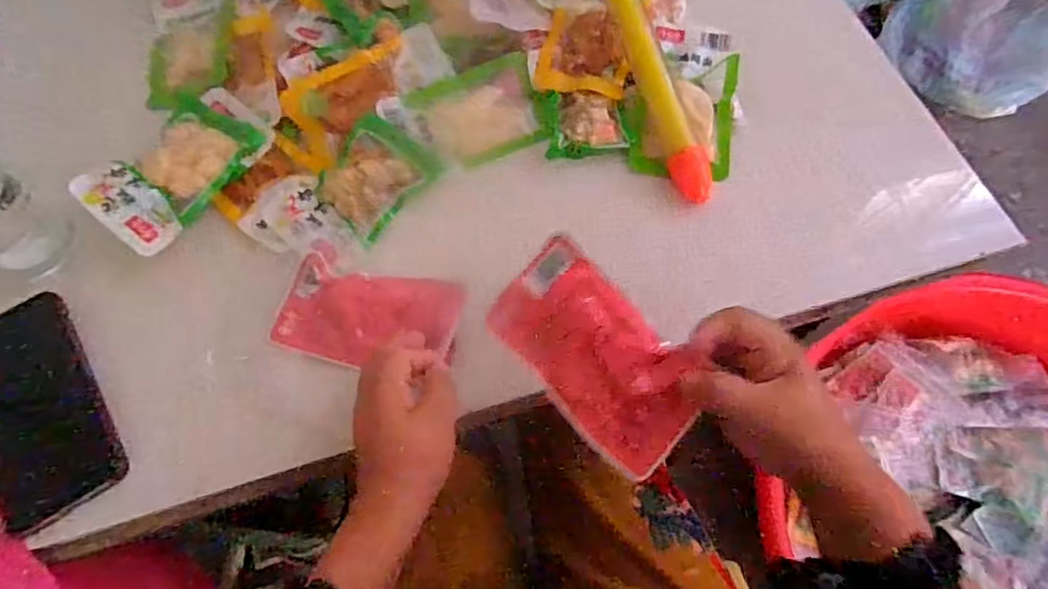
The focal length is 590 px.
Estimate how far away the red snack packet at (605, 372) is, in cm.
35.3
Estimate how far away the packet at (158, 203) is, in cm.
47.4
